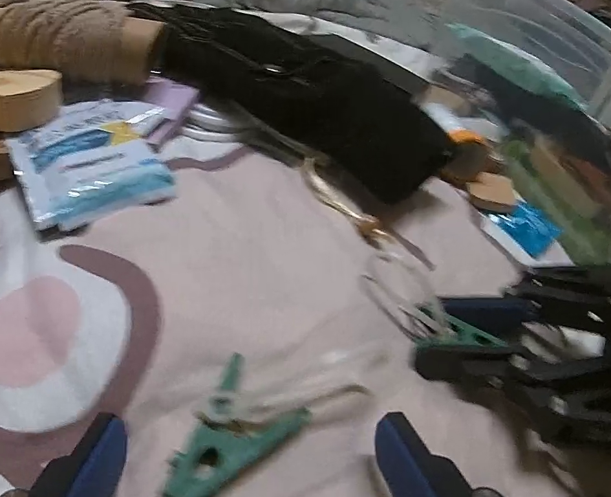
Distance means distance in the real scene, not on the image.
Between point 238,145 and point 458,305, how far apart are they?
0.506 feet

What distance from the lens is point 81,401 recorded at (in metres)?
0.099

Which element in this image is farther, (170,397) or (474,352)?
(474,352)

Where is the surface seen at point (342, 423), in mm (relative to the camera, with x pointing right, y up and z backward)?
(13, -57, -122)

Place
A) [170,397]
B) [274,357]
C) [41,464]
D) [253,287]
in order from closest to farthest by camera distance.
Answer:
[41,464]
[170,397]
[274,357]
[253,287]

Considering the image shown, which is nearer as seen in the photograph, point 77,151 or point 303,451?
point 303,451

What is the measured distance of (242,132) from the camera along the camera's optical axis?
243 mm

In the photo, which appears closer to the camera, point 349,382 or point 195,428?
point 195,428

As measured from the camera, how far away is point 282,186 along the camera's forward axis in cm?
21.4

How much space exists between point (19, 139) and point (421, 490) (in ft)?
0.745

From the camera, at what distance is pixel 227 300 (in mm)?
144

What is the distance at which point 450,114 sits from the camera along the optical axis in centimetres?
32.1

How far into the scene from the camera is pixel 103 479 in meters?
0.076

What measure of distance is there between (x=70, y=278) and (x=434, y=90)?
0.430 meters

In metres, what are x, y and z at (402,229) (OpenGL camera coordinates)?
(0.055, 0.012, -0.222)

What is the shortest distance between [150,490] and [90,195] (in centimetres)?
12.1

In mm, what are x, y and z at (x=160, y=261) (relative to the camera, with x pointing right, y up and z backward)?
(-56, -4, -147)

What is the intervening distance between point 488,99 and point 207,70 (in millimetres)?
289

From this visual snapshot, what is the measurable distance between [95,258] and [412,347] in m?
0.133

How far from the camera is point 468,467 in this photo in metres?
0.123

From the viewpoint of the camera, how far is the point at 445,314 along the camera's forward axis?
180 mm

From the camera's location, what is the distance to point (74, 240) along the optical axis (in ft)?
0.464

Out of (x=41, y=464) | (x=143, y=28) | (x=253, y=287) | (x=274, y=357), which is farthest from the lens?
(x=143, y=28)
